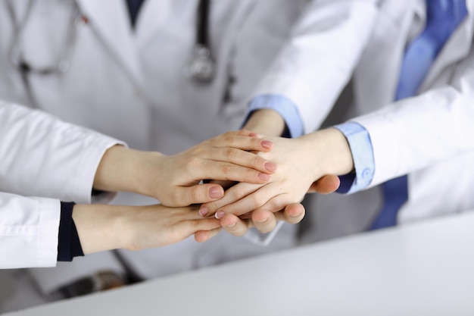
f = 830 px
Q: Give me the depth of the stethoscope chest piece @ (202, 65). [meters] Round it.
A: 1.4 metres
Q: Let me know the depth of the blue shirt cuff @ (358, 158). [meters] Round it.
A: 1.1 metres
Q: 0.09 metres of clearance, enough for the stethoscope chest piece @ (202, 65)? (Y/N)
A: Y
